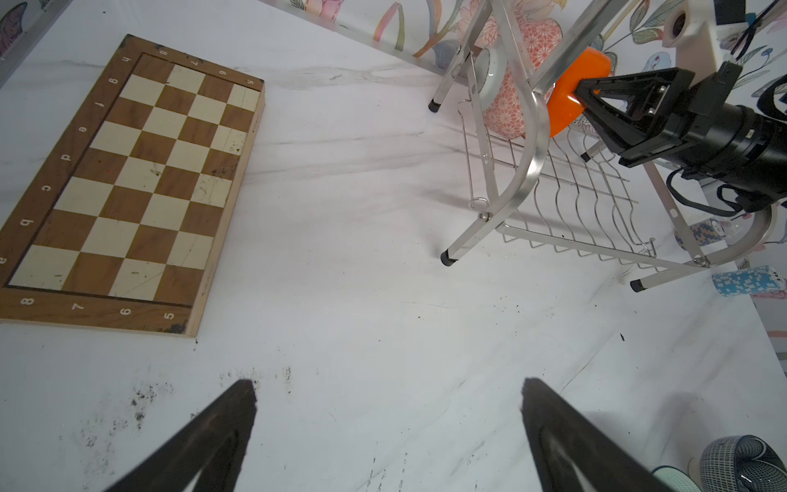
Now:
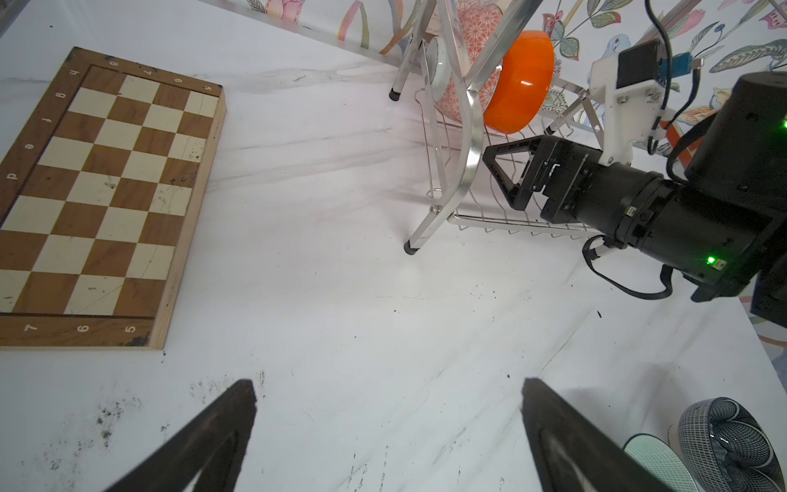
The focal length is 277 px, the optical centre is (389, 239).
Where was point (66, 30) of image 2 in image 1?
[118, 16]
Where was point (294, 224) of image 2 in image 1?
[325, 223]
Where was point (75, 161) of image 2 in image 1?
[124, 146]
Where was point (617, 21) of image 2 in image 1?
[660, 38]
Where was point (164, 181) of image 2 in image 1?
[205, 172]
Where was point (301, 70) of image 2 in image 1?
[337, 69]
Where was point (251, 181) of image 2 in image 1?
[285, 176]
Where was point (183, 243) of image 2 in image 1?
[220, 234]
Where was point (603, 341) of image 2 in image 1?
[626, 365]
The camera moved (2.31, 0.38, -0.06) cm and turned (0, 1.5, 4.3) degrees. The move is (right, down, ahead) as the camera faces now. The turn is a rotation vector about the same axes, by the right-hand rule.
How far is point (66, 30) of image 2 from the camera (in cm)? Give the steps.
Same point in image 1: (118, 16)
Lens distortion: small, but non-square pixels can throw off triangulation
Depth by eye ≈ 28.1 cm
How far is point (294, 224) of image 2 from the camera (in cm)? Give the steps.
Same point in image 1: (325, 223)
Lens distortion: small
With the camera's turn undone = (325, 223) rotated by (0, -1.5, -4.3) degrees = (316, 228)
Shift in x = 316 - 294 = 22 px
Pixels from centre = 316 - 389 = -73 px
Depth = (focal length · move right - pixels from centre · move ahead) / shift = (277 · 2.31 - (-73) · (-0.06)) / 22 = (639.87 - 4.38) / 22 = 635.49 / 22 = 28.9 cm
